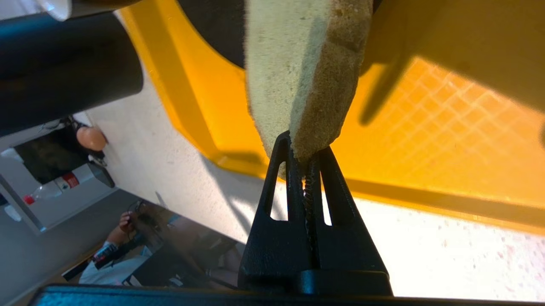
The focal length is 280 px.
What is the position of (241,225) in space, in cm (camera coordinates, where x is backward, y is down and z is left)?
(-43.7, 11.2, 5.2)

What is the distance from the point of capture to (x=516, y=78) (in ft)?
0.432

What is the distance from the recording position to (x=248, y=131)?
0.976ft

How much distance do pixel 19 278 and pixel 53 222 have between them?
453 millimetres

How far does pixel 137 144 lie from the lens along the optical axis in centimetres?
56.6

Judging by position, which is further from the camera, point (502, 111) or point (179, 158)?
point (179, 158)

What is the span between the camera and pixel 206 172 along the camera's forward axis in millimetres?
423

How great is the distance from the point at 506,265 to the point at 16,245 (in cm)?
244.1

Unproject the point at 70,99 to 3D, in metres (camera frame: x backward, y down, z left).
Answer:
(-0.342, -0.070, 0.255)

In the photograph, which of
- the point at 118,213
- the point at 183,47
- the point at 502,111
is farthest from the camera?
the point at 118,213

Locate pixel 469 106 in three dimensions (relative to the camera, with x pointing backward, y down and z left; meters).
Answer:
(-0.150, -0.027, -0.107)

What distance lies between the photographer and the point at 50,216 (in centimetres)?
174.5

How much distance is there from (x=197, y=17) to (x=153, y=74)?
0.125 m

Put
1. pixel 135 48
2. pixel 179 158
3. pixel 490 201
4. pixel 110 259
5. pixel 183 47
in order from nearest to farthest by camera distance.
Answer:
pixel 490 201, pixel 183 47, pixel 135 48, pixel 179 158, pixel 110 259

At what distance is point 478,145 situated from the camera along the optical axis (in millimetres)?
155

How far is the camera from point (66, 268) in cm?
195.3

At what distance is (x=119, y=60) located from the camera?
368 millimetres

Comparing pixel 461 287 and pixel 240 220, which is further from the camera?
pixel 240 220

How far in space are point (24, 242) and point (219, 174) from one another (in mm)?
2131

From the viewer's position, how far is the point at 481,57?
0.451ft

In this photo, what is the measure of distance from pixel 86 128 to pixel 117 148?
0.325 feet

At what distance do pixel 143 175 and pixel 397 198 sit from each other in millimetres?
596

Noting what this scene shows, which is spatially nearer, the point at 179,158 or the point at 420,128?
the point at 420,128
